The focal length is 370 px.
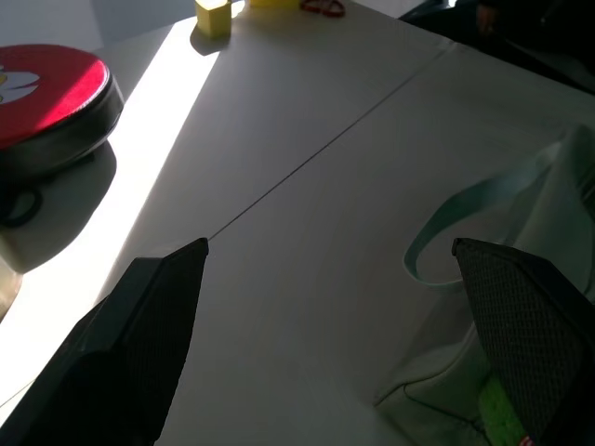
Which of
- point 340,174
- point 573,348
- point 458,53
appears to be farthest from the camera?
point 458,53

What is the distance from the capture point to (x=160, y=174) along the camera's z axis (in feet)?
1.316

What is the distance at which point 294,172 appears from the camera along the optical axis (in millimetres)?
416

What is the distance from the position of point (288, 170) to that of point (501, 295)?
1.140ft

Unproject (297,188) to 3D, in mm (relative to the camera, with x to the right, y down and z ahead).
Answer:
(0, -40, 397)

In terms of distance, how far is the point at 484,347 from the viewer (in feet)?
0.284

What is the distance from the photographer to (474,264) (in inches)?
3.73

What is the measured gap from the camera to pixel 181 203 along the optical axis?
374 millimetres

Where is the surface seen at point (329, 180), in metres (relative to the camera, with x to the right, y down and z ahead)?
(0.035, -0.050, 0.409)

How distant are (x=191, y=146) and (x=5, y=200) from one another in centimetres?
19.3

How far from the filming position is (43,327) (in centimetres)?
27.8

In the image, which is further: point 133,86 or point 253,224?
point 133,86

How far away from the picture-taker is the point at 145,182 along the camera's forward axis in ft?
1.285

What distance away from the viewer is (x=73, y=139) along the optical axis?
0.352 metres

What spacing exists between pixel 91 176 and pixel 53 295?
146 mm

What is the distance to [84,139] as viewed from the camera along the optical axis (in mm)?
360

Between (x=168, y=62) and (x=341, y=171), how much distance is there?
0.336 m

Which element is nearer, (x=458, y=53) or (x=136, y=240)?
(x=136, y=240)

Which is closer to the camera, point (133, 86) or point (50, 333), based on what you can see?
point (50, 333)

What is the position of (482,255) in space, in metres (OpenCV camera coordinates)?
(0.046, 0.007, 0.091)

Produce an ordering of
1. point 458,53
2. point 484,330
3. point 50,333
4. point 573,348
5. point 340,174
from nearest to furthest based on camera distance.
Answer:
point 573,348
point 484,330
point 50,333
point 340,174
point 458,53

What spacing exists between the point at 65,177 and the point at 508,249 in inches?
16.76

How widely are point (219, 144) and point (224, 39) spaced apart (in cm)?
28.5
